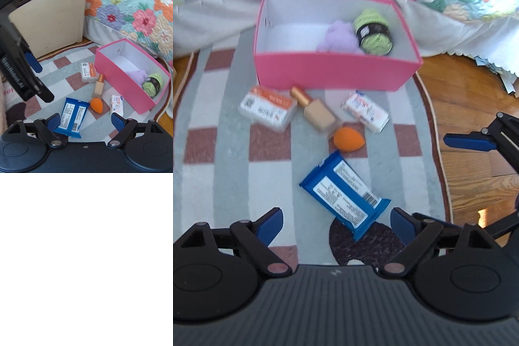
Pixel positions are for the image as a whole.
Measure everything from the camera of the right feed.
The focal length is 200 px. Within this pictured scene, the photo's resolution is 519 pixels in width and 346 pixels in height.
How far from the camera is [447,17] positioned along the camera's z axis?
318 mm

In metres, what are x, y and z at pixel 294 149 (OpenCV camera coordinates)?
(-0.086, -0.039, 0.320)

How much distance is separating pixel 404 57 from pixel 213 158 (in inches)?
15.94

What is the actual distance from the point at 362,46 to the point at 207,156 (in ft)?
1.217

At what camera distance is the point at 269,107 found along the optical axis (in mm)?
291

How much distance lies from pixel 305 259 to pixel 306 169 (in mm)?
147

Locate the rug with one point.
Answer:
(232,149)

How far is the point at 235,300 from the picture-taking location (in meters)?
0.040

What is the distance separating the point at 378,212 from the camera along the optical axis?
30.7 centimetres

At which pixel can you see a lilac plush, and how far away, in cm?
(338,40), 34.8 cm

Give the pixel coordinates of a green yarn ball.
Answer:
[373, 32]

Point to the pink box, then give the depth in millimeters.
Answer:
(333,69), 295 millimeters

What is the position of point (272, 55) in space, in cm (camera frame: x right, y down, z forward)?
(-10.5, -16.9, 23.6)

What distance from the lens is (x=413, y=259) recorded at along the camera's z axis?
0.065 m

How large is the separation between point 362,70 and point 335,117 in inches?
3.76

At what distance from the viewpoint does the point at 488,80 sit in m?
0.562

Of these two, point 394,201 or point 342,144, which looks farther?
point 394,201

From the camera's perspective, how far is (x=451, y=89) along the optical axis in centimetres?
47.0

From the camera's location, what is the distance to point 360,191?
12.10 inches

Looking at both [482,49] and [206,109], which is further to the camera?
[482,49]

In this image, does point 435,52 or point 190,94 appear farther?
point 435,52
